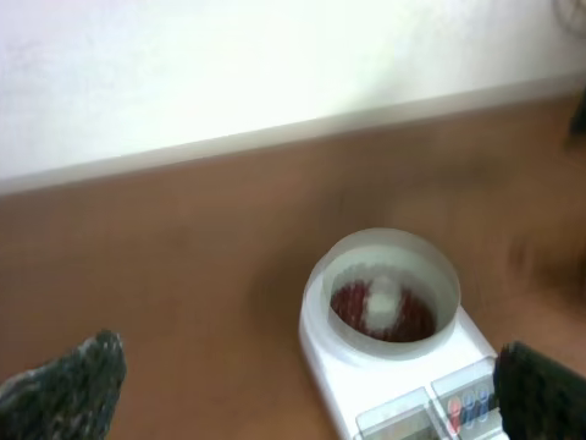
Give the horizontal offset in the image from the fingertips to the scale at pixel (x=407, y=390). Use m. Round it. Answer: 0.08 meters right
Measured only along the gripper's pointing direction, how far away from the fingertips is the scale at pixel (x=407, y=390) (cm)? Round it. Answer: 17 centimeters
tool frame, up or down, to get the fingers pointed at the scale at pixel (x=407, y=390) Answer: down
